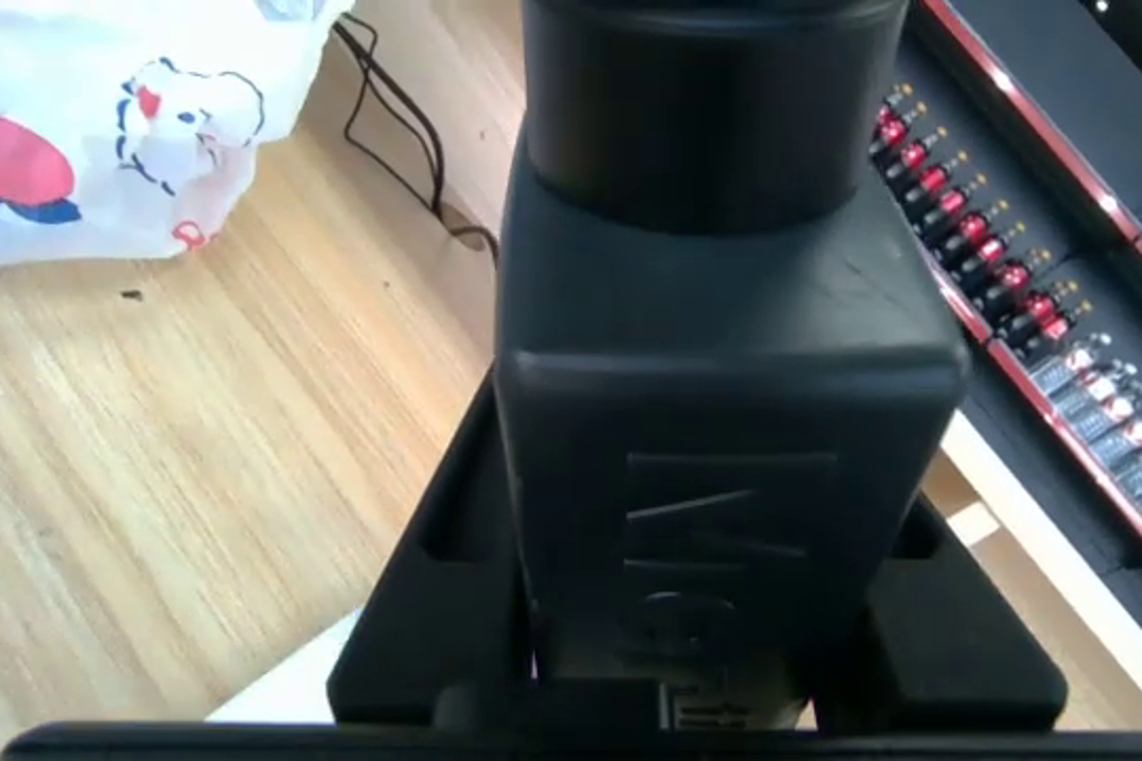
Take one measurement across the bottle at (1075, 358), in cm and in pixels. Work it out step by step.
Real size ≈ 21.7 cm
Opposite edges: (1036, 386), (1109, 335)
Apparent size = sqrt((1109 - 1036)^2 + (386 - 335)^2) = 89 px
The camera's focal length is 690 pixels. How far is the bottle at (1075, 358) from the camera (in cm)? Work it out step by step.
Distance = focal length * real size / apparent size = 690 * 21.7 / 89 = 168.2 cm
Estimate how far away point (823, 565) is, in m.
0.07
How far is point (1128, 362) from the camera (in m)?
1.67
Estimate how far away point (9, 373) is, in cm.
18.0
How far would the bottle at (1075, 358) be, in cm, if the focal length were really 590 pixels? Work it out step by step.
Distance = focal length * real size / apparent size = 590 * 21.7 / 89 = 143.9 cm
